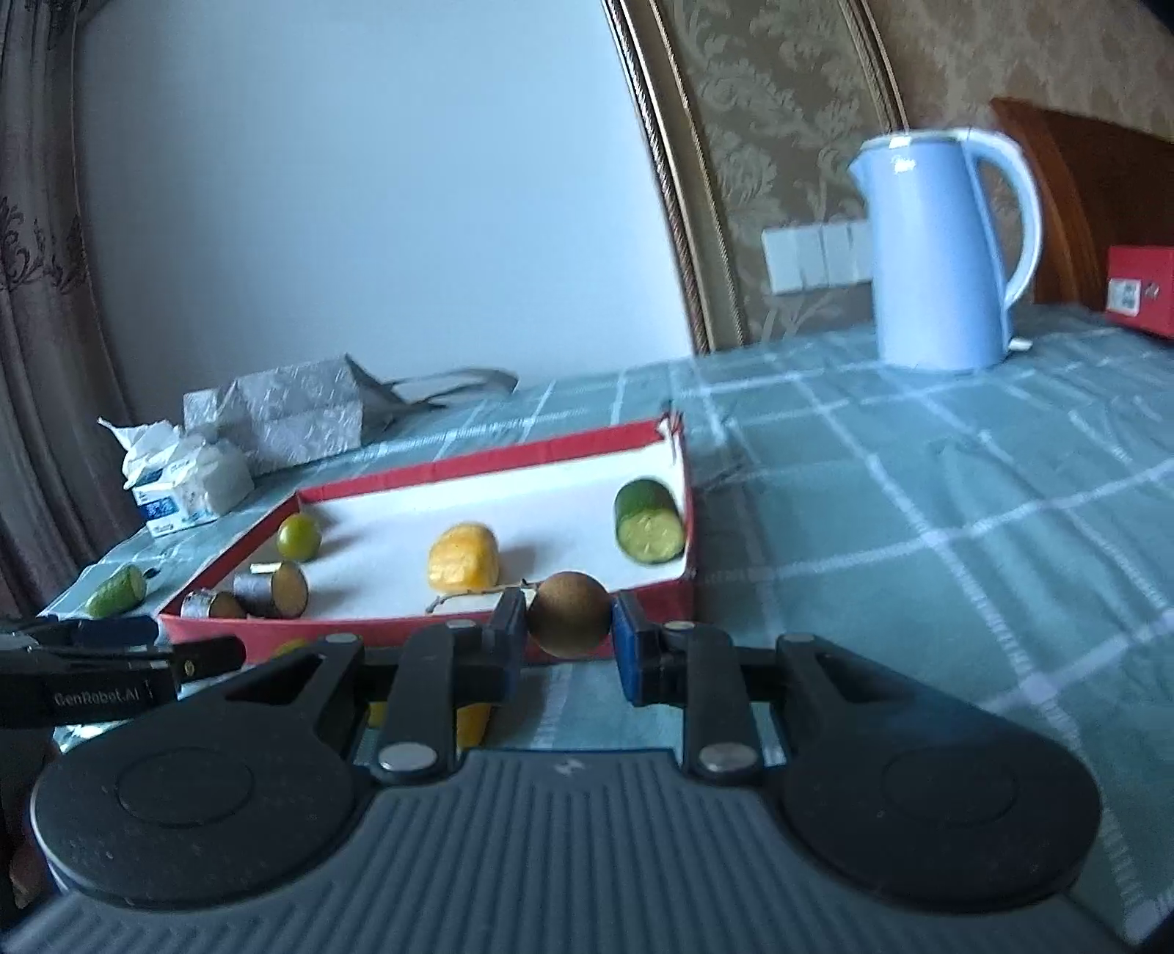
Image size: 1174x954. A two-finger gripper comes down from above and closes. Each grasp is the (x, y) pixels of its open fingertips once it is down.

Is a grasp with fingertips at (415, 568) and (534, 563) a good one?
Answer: Yes

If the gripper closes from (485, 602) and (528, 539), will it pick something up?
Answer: No

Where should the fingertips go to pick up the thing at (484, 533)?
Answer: [[412, 590], [519, 552]]

